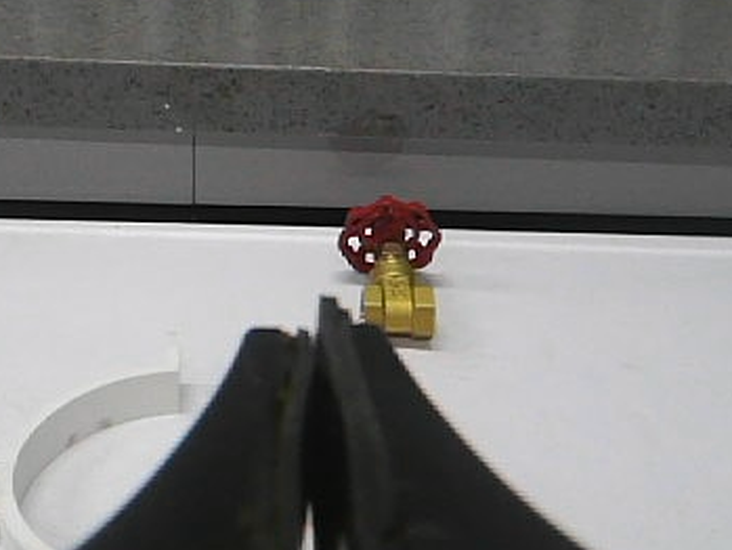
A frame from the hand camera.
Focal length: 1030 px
Tell me the distance from the viewpoint to the spot at pixel (72,57). Use cm.
Answer:
54.1
Tell me the distance from the viewpoint to the spot at pixel (686,488). Use cm.
Answer:
41.8
Tell me the distance from the viewpoint to the spot at pixel (89,439). Use cm.
Answer:
42.3
Tell me the distance from the viewpoint to the spot at pixel (431,517). Use cm.
Answer:
8.1
